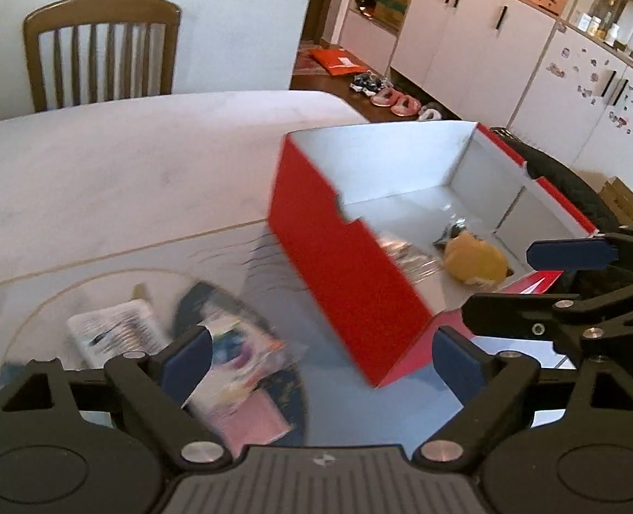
| red box pixel | (343,286) |
| range delta point (199,155) minus point (10,231) | 14 cm |
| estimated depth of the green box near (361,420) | Not found |
